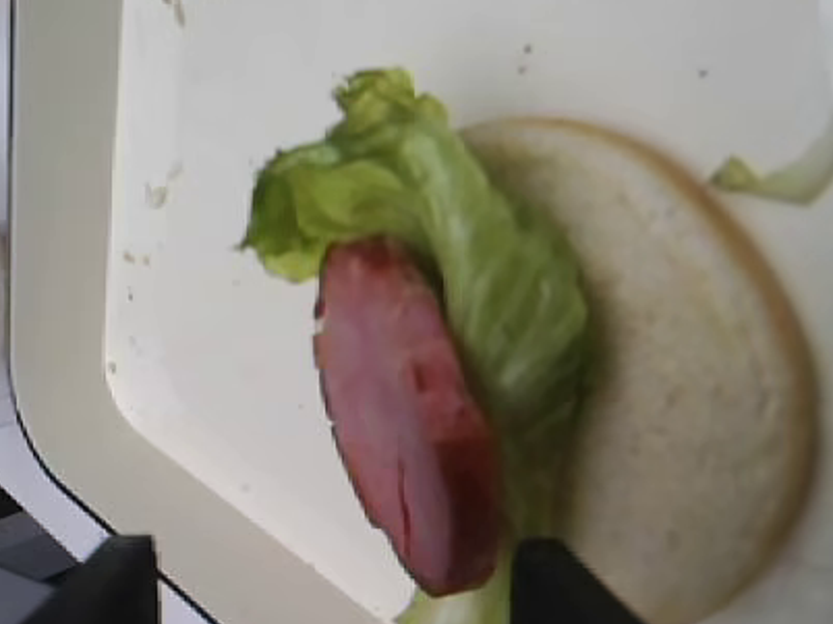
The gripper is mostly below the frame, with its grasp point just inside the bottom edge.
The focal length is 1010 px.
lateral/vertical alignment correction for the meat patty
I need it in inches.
0.5 inches to the right, 0.2 inches up.

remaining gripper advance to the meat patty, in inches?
1.3 inches.

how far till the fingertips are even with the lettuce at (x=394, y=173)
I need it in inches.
2.0 inches.

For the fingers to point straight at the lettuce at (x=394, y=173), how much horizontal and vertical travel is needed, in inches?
0.4 inches to the right, 1.6 inches up.

